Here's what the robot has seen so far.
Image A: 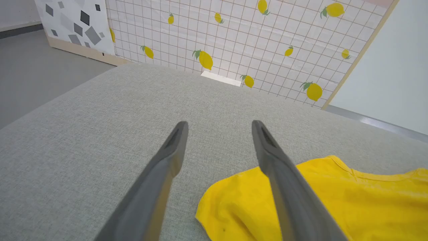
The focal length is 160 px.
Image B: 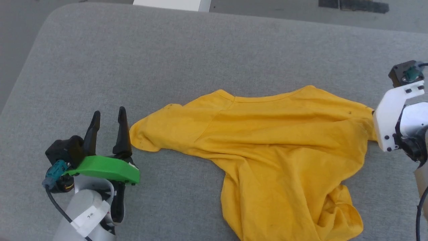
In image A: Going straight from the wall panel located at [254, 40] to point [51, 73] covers 45 in.
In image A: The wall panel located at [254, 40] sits 30 in from the camera.
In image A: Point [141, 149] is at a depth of 8 in.
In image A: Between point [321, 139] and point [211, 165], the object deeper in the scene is point [321, 139].
